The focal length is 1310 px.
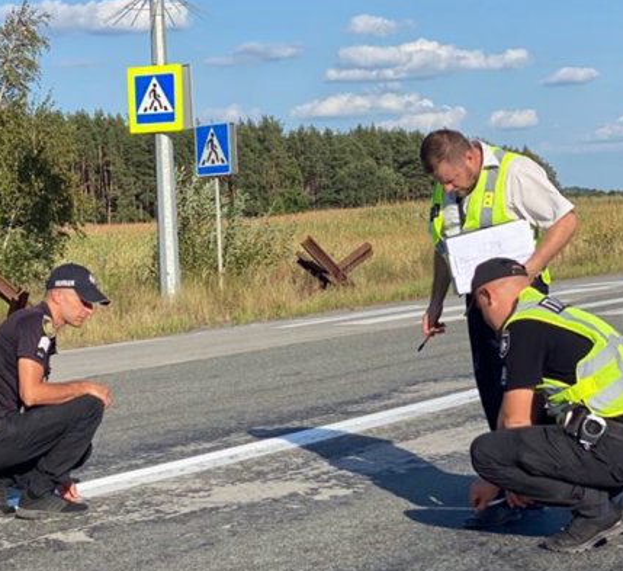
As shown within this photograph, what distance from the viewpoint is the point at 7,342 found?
6234 mm

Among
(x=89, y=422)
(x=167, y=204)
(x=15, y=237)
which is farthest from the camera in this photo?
(x=15, y=237)

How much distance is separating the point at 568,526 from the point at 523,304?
3.10ft

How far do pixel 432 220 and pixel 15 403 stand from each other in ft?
7.15

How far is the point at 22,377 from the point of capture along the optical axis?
20.1 ft

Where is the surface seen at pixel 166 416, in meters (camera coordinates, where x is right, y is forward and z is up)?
(-1.03, 9.31, -0.92)

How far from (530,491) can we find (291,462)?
2.27m

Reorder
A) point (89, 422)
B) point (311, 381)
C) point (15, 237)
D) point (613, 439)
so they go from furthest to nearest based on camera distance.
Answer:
point (15, 237) > point (311, 381) > point (89, 422) > point (613, 439)

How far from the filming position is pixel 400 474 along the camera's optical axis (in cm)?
703

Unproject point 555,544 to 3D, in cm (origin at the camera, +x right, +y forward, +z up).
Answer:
(100, 538, -105)

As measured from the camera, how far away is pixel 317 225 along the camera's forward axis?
48.0m

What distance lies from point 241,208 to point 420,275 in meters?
4.42

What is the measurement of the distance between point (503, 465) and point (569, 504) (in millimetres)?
316

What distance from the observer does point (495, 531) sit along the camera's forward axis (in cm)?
577

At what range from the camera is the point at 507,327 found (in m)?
5.23

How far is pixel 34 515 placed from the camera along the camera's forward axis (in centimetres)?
628

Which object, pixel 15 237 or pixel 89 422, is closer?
pixel 89 422

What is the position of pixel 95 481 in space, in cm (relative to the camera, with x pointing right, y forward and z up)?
(-116, 705, -105)

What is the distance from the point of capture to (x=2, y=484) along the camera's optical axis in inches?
251

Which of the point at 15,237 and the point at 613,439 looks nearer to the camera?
the point at 613,439

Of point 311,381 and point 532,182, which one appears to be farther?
point 311,381

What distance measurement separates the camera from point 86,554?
18.4 feet

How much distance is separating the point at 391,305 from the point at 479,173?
14.6 metres
